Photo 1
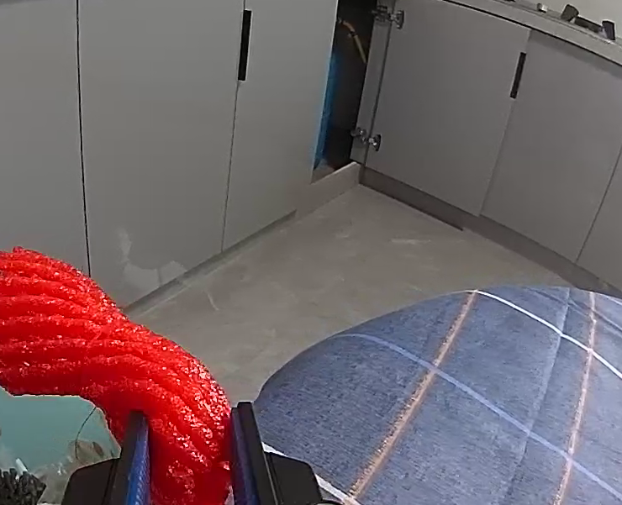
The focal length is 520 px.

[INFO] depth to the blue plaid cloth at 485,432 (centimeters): 23.7
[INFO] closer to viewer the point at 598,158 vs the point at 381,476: point at 381,476
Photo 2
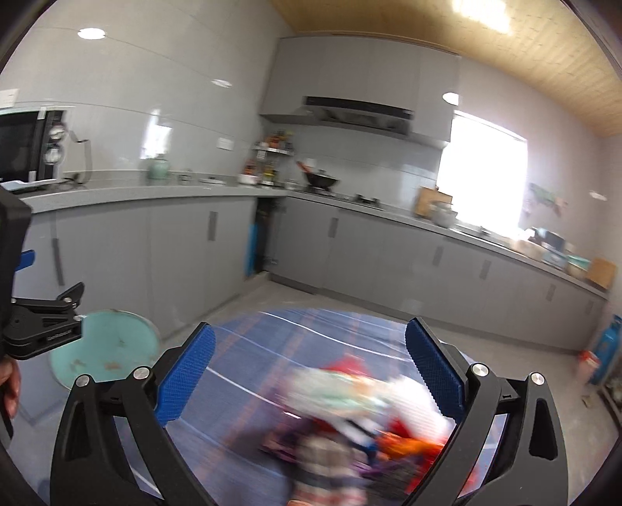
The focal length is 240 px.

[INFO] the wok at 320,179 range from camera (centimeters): 196.5
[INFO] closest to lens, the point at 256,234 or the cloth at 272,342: cloth at 272,342
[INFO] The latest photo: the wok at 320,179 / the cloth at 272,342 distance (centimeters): 177.3
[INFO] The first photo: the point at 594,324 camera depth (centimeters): 33.4
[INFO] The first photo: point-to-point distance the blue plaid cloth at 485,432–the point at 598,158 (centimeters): 155.5
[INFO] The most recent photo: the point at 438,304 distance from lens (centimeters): 169.8
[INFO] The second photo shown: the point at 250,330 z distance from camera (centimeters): 40.3
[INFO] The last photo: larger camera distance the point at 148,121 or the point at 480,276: point at 480,276
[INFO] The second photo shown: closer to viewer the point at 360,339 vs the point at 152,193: point at 360,339
